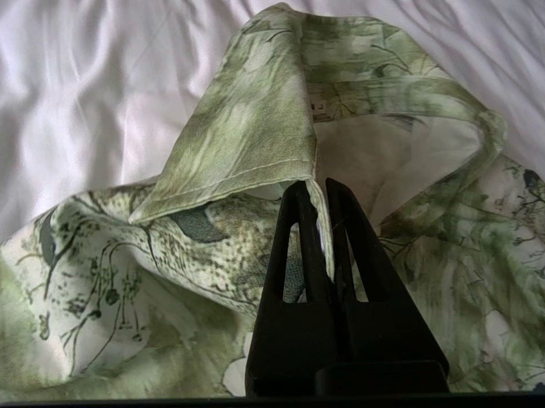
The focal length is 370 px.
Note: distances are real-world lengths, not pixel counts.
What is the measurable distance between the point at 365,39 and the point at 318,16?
0.137 feet

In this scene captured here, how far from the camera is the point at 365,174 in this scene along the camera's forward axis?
29.6cm

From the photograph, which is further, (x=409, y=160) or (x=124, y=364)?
(x=409, y=160)

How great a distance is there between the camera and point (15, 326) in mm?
166

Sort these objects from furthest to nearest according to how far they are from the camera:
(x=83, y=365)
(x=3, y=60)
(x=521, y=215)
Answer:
1. (x=521, y=215)
2. (x=3, y=60)
3. (x=83, y=365)

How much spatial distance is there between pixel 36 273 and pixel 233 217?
9.0cm

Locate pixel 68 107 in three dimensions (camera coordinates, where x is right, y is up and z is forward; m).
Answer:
(-0.131, 0.062, 0.241)

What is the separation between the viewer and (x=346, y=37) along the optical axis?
0.974 ft

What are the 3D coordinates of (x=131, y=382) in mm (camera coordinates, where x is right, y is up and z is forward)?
(-72, -92, 189)

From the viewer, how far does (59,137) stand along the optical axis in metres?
0.237

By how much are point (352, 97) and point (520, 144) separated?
7.63 inches

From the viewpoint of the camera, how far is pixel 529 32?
424 millimetres

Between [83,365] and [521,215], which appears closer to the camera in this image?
[83,365]

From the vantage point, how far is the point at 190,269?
0.165 metres

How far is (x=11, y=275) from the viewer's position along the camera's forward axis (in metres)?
0.168

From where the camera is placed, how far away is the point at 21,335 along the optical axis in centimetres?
16.5

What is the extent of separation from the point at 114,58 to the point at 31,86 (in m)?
0.054
